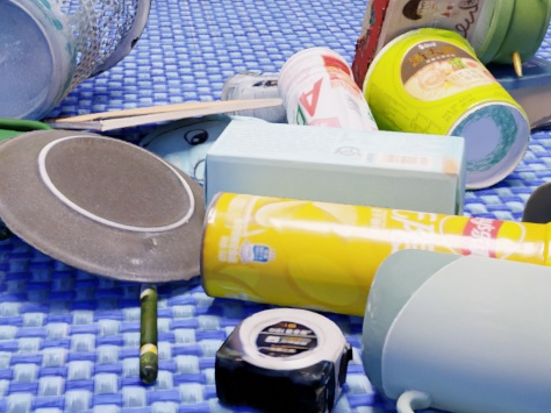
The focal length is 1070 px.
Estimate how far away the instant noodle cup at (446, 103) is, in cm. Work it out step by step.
Edges: (388, 42), (502, 180)
Physical span ≈ 14.9 cm
Span in pixels = √((502 - 388)² + (180 - 42)²) = 179 px
Distance from the camera = focal length · physical span / span in pixels = 1070 · 14.9 / 179 = 89.1 cm
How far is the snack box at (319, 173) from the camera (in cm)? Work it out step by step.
Edges: (206, 159), (464, 173)
Physical span ≈ 17.8 cm
Span in pixels = √((464 - 206)² + (173 - 159)²) = 258 px
Distance from the camera = focal length · physical span / span in pixels = 1070 · 17.8 / 258 = 73.8 cm
